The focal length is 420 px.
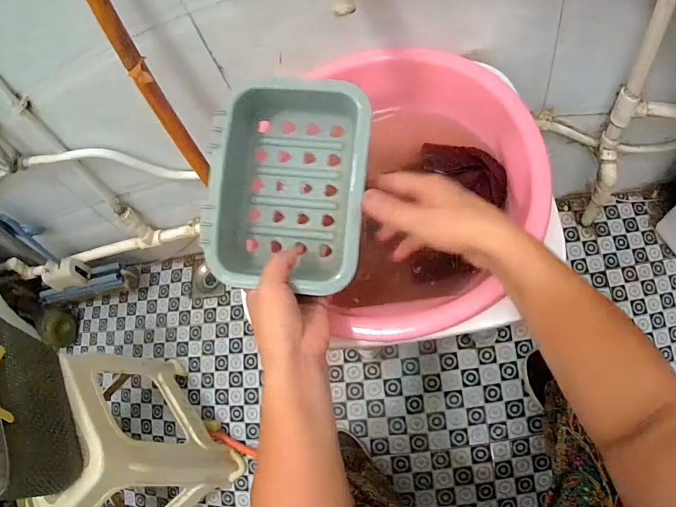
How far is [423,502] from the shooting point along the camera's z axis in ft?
2.187

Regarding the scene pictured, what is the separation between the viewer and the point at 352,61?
0.491 meters

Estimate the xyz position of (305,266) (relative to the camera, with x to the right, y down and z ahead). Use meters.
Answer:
(-0.030, 0.012, 0.390)

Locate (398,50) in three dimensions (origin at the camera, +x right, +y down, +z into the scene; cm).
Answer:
(6.6, -25.0, 46.5)

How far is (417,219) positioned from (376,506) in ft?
0.929

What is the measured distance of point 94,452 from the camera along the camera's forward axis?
0.489m

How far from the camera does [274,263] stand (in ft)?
1.084

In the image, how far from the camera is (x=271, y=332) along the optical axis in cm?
30.3

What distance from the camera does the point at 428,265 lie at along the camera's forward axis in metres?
0.433

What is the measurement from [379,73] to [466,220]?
0.986 feet

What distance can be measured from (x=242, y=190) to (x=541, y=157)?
29.8cm

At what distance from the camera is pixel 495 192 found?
17.01 inches

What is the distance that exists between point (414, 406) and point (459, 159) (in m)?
0.486

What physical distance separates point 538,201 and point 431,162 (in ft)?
0.477

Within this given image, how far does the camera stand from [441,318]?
377 millimetres

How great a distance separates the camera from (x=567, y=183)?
2.548 feet

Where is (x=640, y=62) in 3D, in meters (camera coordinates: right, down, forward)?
(0.397, -0.266, 0.408)
